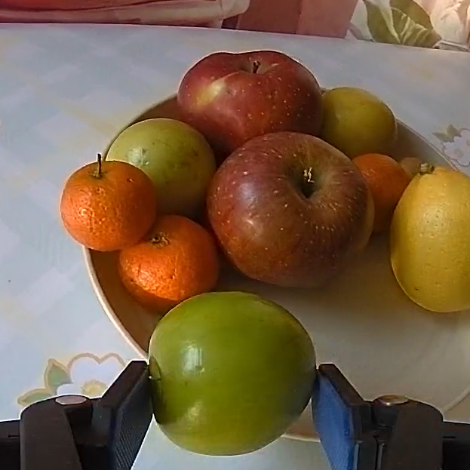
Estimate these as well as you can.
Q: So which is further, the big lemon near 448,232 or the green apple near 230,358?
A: big lemon
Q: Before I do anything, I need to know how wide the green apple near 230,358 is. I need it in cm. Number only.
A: 4.1
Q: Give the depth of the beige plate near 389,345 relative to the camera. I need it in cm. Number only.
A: 23.9
